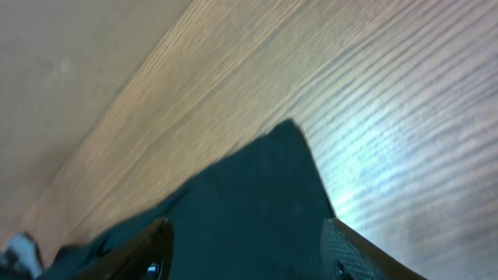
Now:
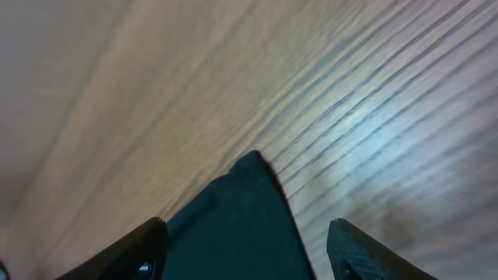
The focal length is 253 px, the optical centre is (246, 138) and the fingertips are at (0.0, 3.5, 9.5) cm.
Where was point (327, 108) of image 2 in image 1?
[338, 89]
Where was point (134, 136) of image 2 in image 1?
[182, 113]
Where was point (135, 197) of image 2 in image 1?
[181, 161]
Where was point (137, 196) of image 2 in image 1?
[183, 160]
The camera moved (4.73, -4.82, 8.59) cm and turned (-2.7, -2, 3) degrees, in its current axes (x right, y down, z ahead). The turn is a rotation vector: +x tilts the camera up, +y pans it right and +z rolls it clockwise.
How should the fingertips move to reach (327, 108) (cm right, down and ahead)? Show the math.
In image 1: (338, 89)
Lens distortion: small
Without the rotation = (338, 89) rotated by (2.7, 2, -3) degrees = (346, 71)
Disparity in y = 71 - 108 = -37 px
Pixels from centre = 71 - 138 = -67 px
Depth = (focal length · move down - pixels from centre · move ahead) / disparity = (253 · (-4.82) - (-67) · 8.59) / (-37) = (-1219.46 - (-575.53)) / (-37) = -643.93 / (-37) = 17.4 cm
Right of the camera = (x - centre x) · depth / focal length = (327 - 246) · 17.4 / 253 = 5.6 cm
Down from the camera = (y - centre y) · depth / focal length = (108 - 138) · 17.4 / 253 = -2.1 cm
Offset = (right, down, depth) - fingertips = (5.6, -2.1, 17.4) - (0.0, 3.5, 9.5) = (5.6, -5.6, 7.9) cm
Between the fingers? no
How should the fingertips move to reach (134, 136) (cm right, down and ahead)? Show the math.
In image 1: (182, 113)
Lens distortion: small
Without the rotation = (182, 113) rotated by (2.7, 2, -3) degrees = (189, 104)
Disparity in x = 189 - 134 = 55 px
Pixels from centre = 189 - 246 = -57 px
Depth = (focal length · move right - pixels from centre · move ahead) / disparity = (253 · 4.73 - (-57) · 8.59) / 55 = (1196.69 - (-489.63)) / 55 = 1686.32 / 55 = 30.7 cm
Right of the camera = (x - centre x) · depth / focal length = (134 - 246) · 30.7 / 253 = -13.6 cm
Down from the camera = (y - centre y) · depth / focal length = (136 - 138) · 30.7 / 253 = -0.2 cm
Offset = (right, down, depth) - fingertips = (-13.6, -0.2, 30.7) - (0.0, 3.5, 9.5) = (-13.6, -3.7, 21.2) cm
Between the fingers? no
